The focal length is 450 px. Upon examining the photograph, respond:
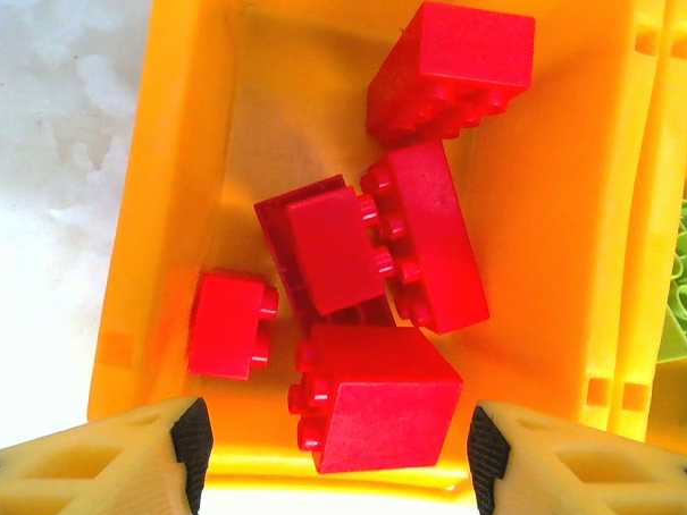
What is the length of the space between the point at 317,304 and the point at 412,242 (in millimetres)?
39

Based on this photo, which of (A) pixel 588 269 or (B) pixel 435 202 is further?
(B) pixel 435 202

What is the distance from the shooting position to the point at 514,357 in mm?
138

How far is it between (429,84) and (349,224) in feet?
0.149

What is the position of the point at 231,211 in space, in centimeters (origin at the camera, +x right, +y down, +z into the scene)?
(-4.3, -1.7, 16.9)

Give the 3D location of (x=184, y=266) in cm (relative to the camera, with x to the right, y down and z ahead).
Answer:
(-4.4, 0.2, 12.2)

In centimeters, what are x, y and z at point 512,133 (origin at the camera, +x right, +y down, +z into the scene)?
(6.0, -4.4, 15.9)

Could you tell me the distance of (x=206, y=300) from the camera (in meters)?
0.139

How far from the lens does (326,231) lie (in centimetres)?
13.6

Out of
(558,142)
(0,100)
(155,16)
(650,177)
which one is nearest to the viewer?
(155,16)

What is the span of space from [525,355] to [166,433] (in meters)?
0.103

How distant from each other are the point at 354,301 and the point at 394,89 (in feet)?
0.218

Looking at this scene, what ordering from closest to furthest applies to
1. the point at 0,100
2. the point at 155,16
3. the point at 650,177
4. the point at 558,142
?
the point at 155,16, the point at 650,177, the point at 558,142, the point at 0,100

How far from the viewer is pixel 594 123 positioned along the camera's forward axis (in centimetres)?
11.9

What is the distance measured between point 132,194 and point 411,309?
99mm

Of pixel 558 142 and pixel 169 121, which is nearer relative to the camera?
pixel 169 121

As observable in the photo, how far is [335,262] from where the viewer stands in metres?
0.137

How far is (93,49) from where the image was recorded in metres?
0.161

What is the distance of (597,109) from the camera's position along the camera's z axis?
0.389ft

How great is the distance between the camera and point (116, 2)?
162 mm

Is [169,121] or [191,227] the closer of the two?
[169,121]

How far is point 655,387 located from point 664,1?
0.164m

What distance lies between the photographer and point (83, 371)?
164 mm
